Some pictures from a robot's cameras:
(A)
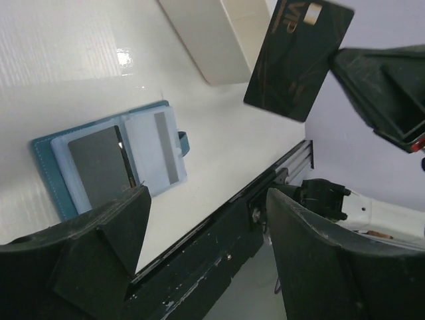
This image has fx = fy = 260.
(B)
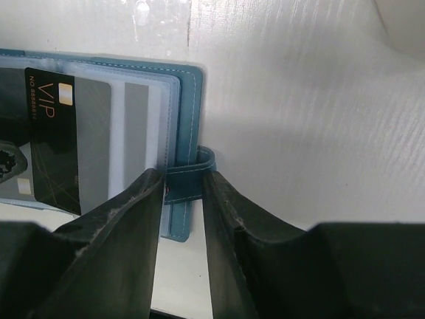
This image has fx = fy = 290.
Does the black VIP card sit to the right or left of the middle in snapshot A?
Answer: right
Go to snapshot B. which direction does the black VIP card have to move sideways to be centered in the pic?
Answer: right
